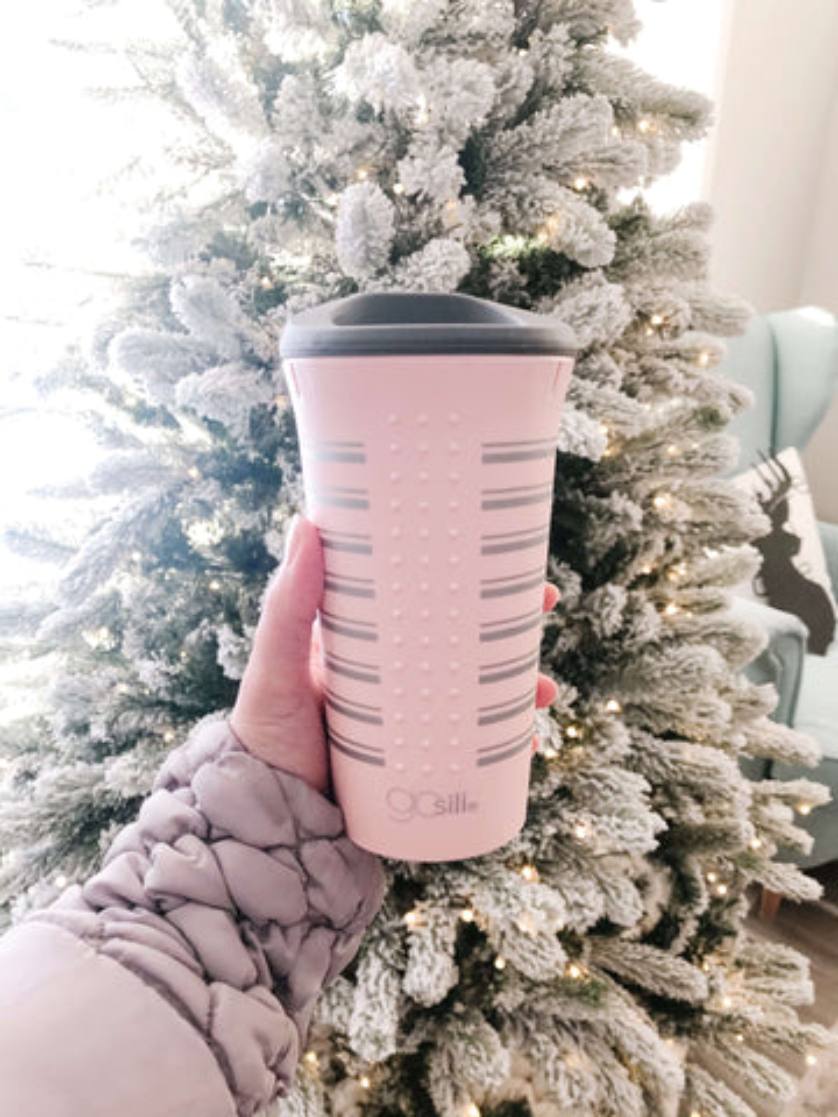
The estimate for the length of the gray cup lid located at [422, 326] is 96mm.
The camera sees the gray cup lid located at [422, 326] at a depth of 326mm.
